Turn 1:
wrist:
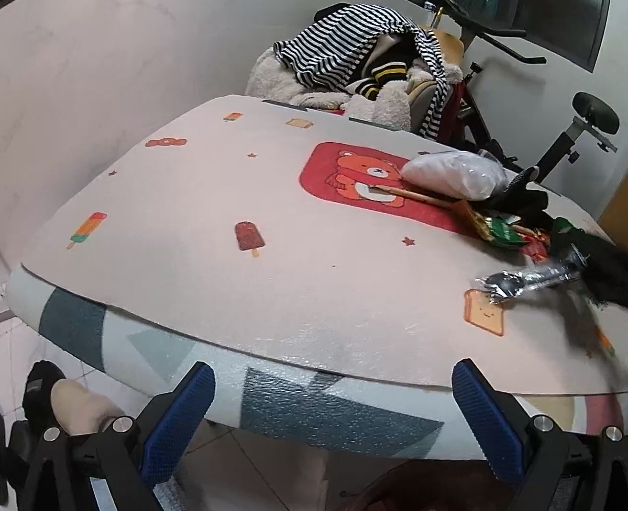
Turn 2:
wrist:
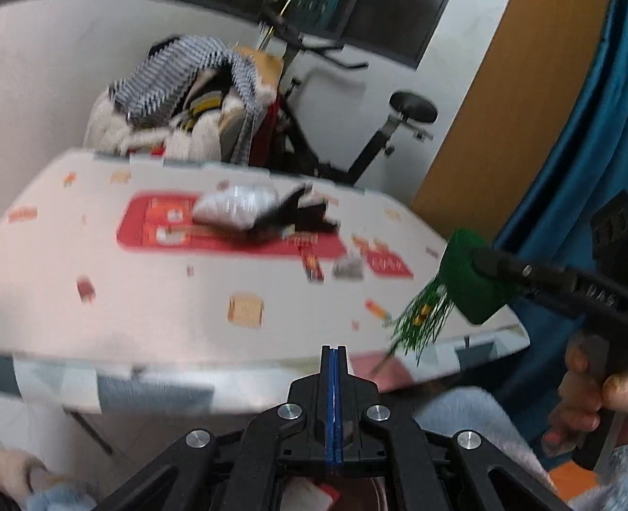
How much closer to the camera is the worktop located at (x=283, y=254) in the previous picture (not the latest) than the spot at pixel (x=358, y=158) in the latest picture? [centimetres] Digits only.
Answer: 96.2
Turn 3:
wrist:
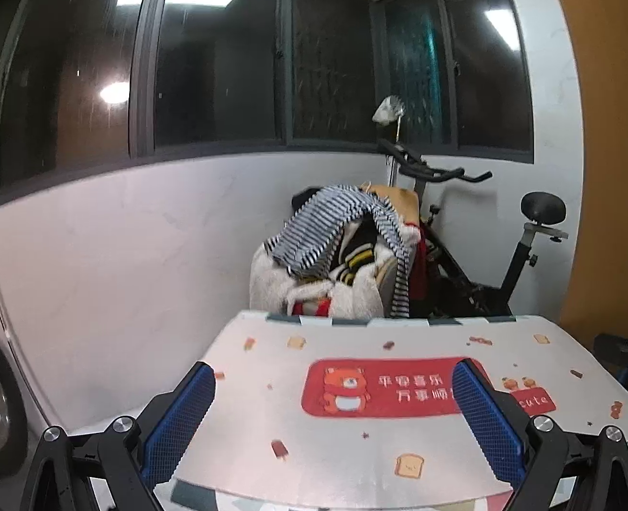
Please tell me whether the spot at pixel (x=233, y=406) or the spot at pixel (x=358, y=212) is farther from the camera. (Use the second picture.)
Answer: spot at pixel (x=358, y=212)
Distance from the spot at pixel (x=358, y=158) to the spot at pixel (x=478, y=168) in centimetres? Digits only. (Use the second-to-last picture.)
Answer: 55.3
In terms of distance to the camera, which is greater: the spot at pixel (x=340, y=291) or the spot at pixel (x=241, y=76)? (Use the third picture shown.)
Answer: spot at pixel (x=241, y=76)
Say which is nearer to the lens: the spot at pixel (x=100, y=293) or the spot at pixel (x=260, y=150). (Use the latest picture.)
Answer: spot at pixel (x=100, y=293)
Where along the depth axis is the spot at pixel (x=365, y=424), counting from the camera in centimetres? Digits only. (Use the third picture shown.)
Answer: 43.1
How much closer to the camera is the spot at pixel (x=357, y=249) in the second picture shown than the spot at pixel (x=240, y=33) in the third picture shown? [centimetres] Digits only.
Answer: 62.7
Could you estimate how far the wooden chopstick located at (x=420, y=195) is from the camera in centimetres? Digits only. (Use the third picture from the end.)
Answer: 31.9
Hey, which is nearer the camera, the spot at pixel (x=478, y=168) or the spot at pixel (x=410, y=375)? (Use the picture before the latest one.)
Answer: spot at pixel (x=410, y=375)
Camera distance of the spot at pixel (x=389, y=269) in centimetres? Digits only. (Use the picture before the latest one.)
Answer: 51.5
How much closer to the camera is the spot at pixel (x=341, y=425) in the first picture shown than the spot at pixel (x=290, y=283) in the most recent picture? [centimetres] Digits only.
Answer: 97.5
